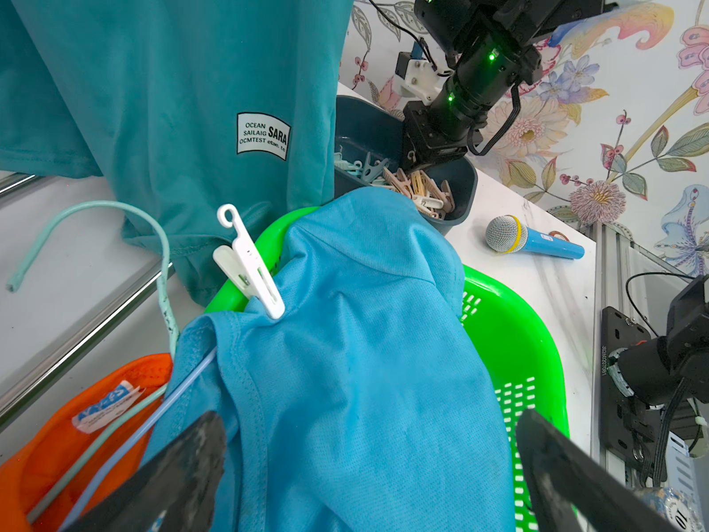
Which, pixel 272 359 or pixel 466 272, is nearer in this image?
pixel 272 359

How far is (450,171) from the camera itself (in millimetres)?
446

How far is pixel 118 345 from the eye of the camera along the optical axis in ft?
0.866

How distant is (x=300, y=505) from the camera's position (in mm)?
159

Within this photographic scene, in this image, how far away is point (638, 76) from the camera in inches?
16.25

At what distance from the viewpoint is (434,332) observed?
21.7 cm

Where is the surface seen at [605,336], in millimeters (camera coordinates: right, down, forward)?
(348, 91, 393)

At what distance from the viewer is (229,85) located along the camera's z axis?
227 mm

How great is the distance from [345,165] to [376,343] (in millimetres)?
280

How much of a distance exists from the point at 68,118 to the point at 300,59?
0.243m

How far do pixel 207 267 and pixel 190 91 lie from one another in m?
0.135

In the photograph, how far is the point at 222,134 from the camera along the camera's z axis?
0.823 ft

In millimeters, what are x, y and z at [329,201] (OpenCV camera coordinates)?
(-23, -56, 277)

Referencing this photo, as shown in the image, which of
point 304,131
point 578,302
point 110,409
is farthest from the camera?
point 578,302

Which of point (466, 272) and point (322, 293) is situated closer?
point (322, 293)

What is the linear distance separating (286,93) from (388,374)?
21.5 centimetres

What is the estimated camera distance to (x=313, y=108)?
0.721 feet

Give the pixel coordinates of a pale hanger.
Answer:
[162,279]
